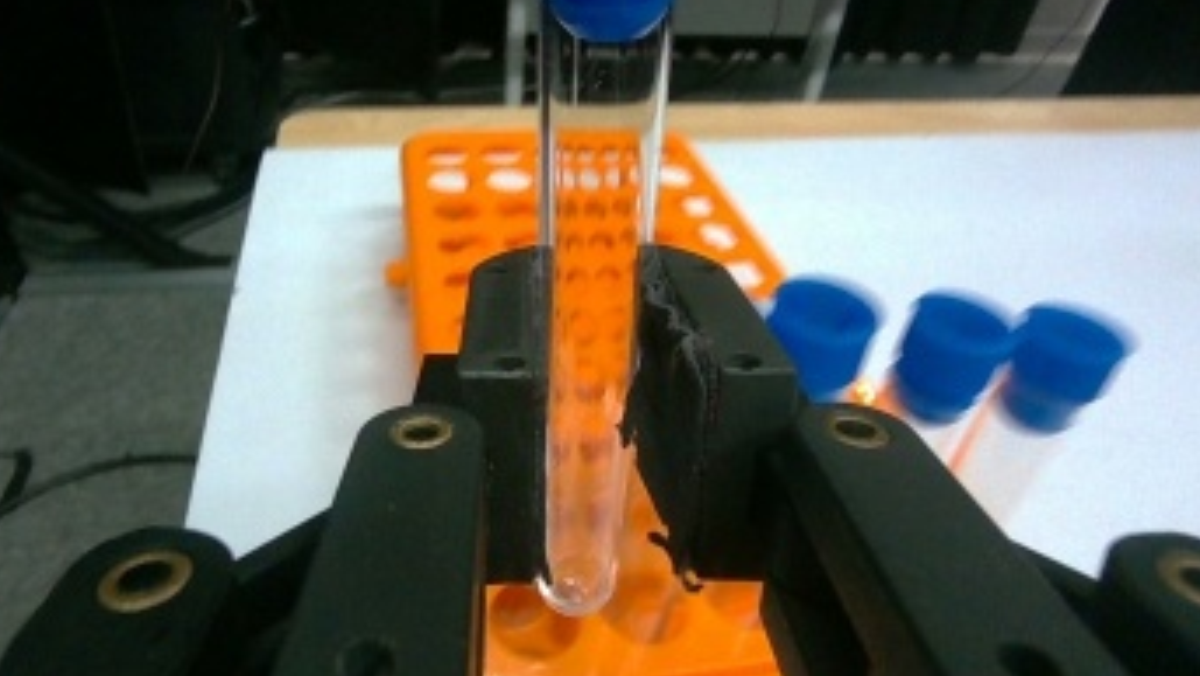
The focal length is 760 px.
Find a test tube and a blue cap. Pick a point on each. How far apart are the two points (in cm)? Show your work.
Test tube: pixel (606, 12), depth ≈ 6.6 cm
Blue cap: pixel (956, 338), depth ≈ 12.4 cm
Gap across the image ≈ 7.2 cm
Depth gap = 12.4 − 6.6 = 5.8 cm
Total distance = √(gap across the image² + depth gap²) = √(7.2² + 5.8²) = 9.2 cm
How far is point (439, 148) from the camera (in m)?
0.32
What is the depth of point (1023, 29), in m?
2.38
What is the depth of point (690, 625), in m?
0.15
